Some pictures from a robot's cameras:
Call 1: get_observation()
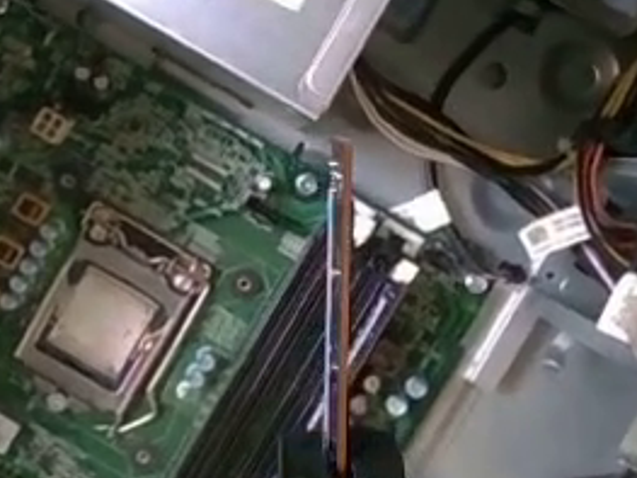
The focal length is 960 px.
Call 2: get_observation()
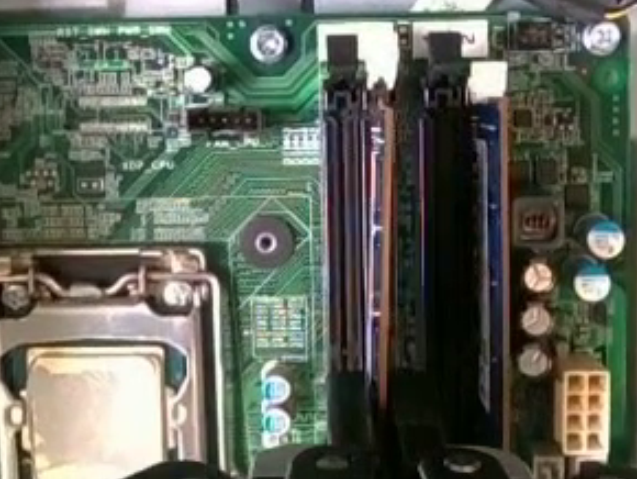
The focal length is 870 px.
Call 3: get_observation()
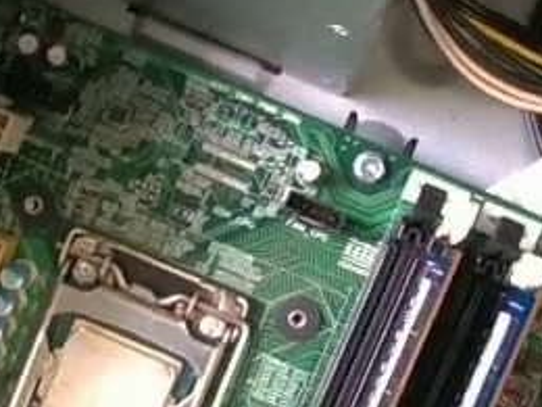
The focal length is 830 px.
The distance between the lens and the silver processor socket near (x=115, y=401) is twenty-one centimetres.
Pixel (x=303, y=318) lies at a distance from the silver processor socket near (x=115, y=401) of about five centimetres.
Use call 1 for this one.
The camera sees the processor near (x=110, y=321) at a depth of thirty-five centimetres.
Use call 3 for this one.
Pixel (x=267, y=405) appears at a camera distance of twenty-two centimetres.
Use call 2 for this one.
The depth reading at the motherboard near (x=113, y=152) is nineteen centimetres.
